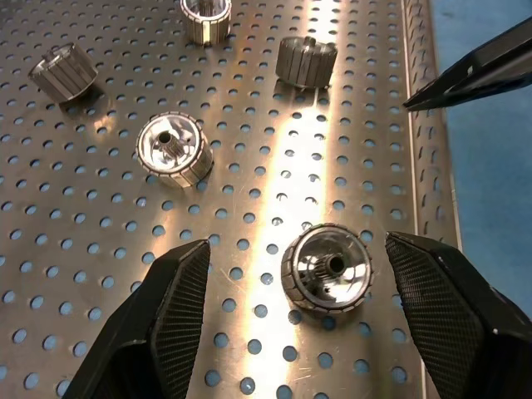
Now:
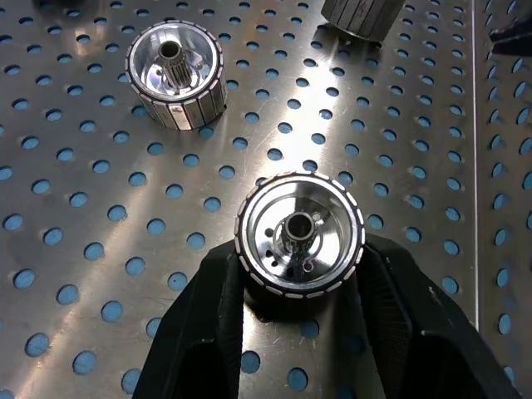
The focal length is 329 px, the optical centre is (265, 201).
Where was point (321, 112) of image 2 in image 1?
[286, 152]
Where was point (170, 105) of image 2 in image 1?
[172, 175]
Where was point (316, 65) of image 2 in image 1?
[279, 113]
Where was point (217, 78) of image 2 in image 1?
[201, 149]
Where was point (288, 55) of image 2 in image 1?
[256, 110]
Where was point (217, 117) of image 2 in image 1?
[208, 173]
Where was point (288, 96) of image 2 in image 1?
[260, 144]
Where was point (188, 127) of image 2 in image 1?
[188, 185]
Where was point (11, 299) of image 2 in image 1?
[89, 330]
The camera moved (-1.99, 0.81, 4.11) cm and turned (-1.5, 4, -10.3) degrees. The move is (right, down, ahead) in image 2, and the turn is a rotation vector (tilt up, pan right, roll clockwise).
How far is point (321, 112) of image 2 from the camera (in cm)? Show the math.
In image 1: (286, 152)
Lens distortion: small
Corrected for the turn = (286, 152) rotated by (1.5, -4, 10.3) degrees = (272, 146)
Parallax in x = 272 − 321 = -49 px
Pixels from centre = 272 − 265 = 7 px
Depth = (focal length × move right − pixels from centre × move ahead) / parallax = (329 × (-1.99) − 7 × 4.11) / (-49) = (-654.71 − 28.77) / (-49) = -683.48 / (-49) = 13.9 cm
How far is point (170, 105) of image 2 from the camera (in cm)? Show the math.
In image 1: (172, 175)
Lens distortion: small
Corrected for the turn = (172, 175) rotated by (1.5, -4, 10.3) degrees = (154, 147)
Parallax in y = 147 − 105 = 42 px
Pixels from centre = 147 − 201 = -54 px
Depth = (focal length × move down − pixels from centre × move ahead) / parallax = (329 × 0.81 − (-54) × 4.11) / 42 = (266.49 − (-221.94)) / 42 = 488.43 / 42 = 11.6 cm
